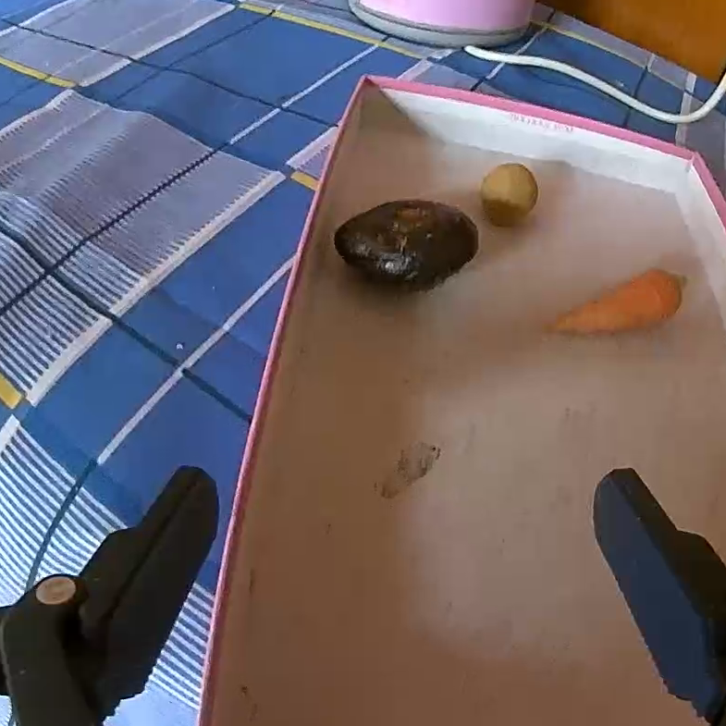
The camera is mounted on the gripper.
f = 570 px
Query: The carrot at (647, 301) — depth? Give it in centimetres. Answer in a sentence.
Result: The image puts the carrot at (647, 301) at a depth of 21.4 centimeters.
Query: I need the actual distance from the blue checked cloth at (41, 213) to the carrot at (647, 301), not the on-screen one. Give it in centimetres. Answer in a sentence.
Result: The distance from the blue checked cloth at (41, 213) to the carrot at (647, 301) is 26.5 centimeters.
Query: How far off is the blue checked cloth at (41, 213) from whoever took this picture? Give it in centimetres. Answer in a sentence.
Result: Along the camera's viewing axis, the blue checked cloth at (41, 213) is 21.6 centimeters out.
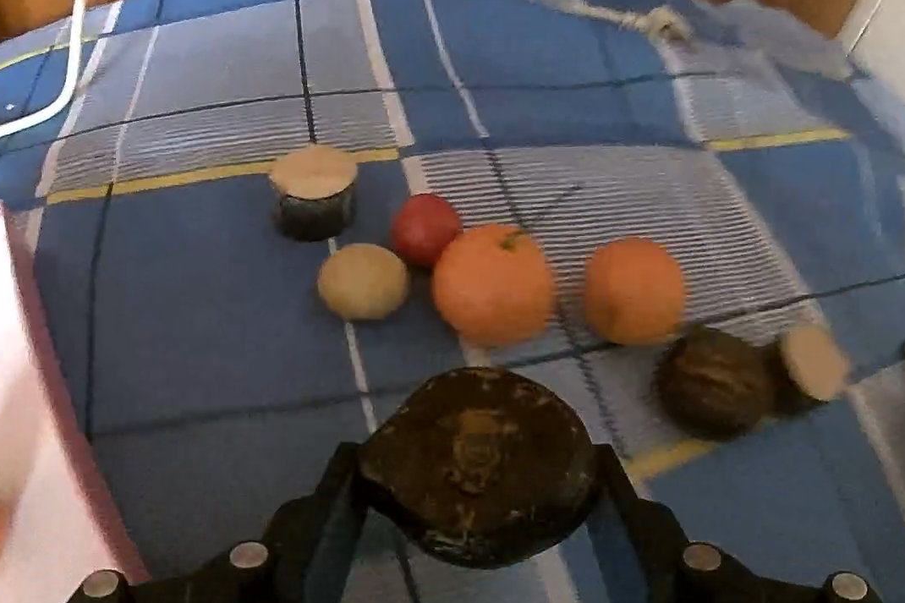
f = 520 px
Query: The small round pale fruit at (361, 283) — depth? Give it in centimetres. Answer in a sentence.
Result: The image puts the small round pale fruit at (361, 283) at a depth of 16.5 centimeters.
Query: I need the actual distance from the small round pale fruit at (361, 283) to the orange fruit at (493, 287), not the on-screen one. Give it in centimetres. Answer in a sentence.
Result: The distance from the small round pale fruit at (361, 283) to the orange fruit at (493, 287) is 4.2 centimeters.
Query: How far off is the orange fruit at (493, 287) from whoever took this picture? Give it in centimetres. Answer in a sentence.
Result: Along the camera's viewing axis, the orange fruit at (493, 287) is 16.1 centimeters out.
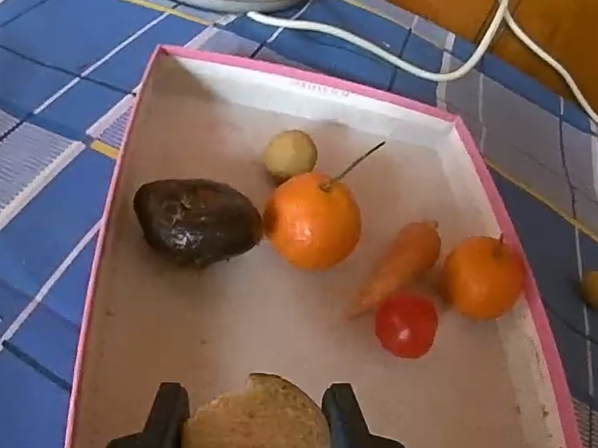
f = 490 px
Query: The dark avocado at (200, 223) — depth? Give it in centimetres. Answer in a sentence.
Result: The image puts the dark avocado at (200, 223) at a depth of 18.2 centimeters.
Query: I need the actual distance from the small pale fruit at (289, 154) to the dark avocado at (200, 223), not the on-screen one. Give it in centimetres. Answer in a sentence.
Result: The distance from the small pale fruit at (289, 154) to the dark avocado at (200, 223) is 7.2 centimeters.
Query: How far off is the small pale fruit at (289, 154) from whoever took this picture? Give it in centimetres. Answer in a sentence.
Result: Along the camera's viewing axis, the small pale fruit at (289, 154) is 23.1 centimeters out.
